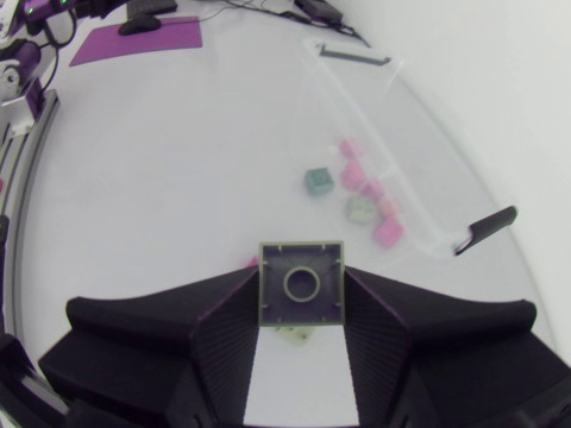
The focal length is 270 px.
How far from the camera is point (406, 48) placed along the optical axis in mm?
642

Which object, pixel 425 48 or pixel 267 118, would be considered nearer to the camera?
pixel 267 118

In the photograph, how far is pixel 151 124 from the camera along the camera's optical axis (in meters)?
0.381

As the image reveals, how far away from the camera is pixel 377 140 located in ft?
0.641

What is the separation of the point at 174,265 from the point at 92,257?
107 millimetres

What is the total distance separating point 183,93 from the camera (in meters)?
0.434

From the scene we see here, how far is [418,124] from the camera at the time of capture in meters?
0.354

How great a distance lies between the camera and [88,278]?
0.245 meters

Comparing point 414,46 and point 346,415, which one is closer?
point 346,415

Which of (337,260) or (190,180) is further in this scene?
(190,180)

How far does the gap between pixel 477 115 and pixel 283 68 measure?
0.480 m

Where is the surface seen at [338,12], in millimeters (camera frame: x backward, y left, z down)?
(-795, -185, -755)

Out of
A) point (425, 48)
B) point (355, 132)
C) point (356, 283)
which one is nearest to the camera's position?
point (356, 283)

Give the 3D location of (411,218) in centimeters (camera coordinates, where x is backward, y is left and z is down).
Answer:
(-17.2, -8.6, 0.4)

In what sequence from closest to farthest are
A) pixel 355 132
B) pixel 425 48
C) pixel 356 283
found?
pixel 356 283 → pixel 355 132 → pixel 425 48

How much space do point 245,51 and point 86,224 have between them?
0.516m

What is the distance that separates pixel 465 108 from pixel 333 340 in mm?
612

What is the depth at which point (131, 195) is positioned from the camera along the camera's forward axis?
1.023 ft

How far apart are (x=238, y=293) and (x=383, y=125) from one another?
0.406m

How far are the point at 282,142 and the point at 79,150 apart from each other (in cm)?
33.5

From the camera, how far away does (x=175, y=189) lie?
1.094ft

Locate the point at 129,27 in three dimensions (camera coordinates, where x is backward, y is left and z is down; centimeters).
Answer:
(-49.9, 42.7, -47.9)

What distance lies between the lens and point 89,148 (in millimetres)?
330
